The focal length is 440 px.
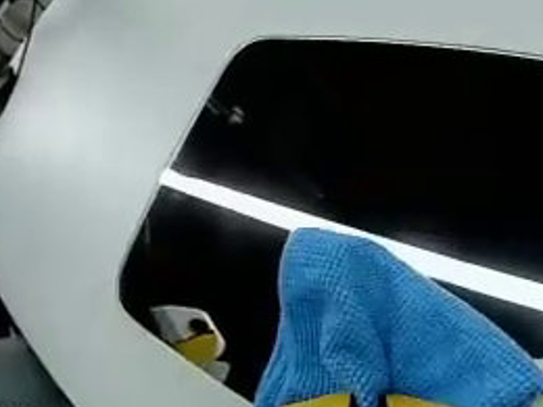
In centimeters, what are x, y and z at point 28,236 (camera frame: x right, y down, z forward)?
(-19.4, 2.6, 30.9)

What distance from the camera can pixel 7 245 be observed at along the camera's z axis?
33.1 centimetres

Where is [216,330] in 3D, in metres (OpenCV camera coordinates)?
(-0.023, 0.051, 0.171)

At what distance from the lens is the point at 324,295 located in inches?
4.70

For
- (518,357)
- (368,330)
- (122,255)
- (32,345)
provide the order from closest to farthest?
(518,357)
(368,330)
(122,255)
(32,345)

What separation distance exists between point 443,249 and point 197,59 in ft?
0.66

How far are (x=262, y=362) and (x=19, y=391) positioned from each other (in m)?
0.19

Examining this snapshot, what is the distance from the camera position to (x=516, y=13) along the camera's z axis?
0.16 m

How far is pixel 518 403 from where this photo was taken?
0.08m

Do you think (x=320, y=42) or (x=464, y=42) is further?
(x=320, y=42)

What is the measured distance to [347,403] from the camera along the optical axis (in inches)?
3.76

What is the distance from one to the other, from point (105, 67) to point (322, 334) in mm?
321

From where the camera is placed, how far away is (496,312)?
0.12 meters

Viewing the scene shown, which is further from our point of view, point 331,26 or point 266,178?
point 331,26

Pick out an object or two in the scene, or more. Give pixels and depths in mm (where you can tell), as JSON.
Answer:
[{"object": "mirror", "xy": [464, 165]}, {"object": "cloth", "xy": [385, 330], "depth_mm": 111}]

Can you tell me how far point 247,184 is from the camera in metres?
0.19

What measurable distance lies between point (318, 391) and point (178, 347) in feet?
0.29

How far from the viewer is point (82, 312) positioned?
0.761 ft
